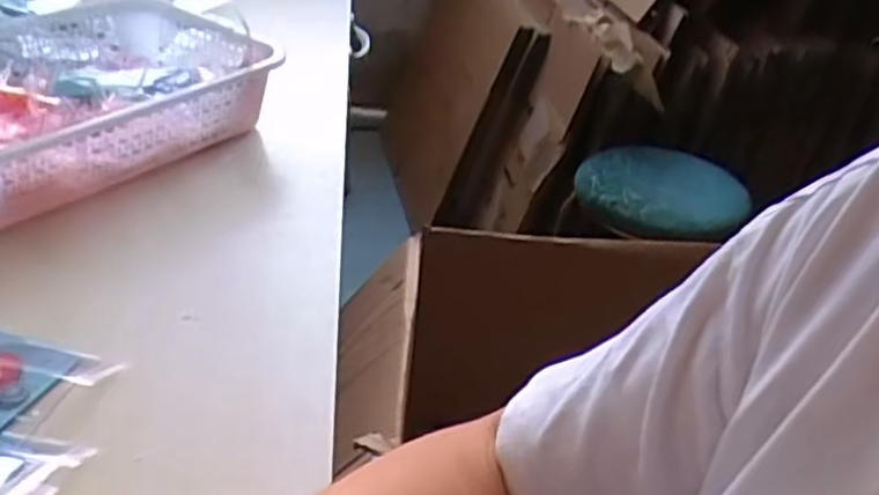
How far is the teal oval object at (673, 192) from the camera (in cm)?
136.1
